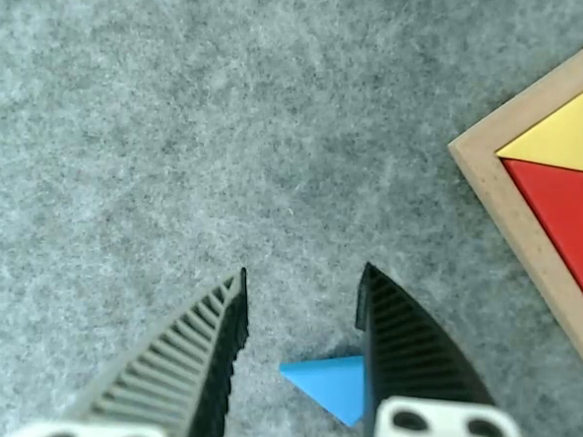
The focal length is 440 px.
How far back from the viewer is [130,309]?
16.4 centimetres

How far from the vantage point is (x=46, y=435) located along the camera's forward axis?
0.231 ft

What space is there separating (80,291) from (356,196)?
0.348ft

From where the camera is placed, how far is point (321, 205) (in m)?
0.160

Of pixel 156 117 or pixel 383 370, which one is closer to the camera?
pixel 383 370

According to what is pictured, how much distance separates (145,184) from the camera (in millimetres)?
158

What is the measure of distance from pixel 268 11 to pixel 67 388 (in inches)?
6.09

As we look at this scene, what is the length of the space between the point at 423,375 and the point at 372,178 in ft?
0.284

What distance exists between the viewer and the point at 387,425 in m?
0.073

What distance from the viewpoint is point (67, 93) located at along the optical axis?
0.502 feet

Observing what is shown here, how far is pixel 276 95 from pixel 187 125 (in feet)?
0.106

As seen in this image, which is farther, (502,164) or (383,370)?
(502,164)

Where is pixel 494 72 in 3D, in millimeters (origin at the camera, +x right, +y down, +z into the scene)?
(70, -51, 155)

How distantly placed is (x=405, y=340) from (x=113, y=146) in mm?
117

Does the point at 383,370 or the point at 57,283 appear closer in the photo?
the point at 383,370

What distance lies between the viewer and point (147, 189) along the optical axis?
0.518 ft

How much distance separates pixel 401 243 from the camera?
162 millimetres

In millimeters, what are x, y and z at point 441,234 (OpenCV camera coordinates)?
(55, 6, 162)

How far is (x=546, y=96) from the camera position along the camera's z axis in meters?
0.148

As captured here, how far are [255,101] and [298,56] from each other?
2.1cm

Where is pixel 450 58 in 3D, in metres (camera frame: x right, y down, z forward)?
(0.055, -0.055, 0.154)
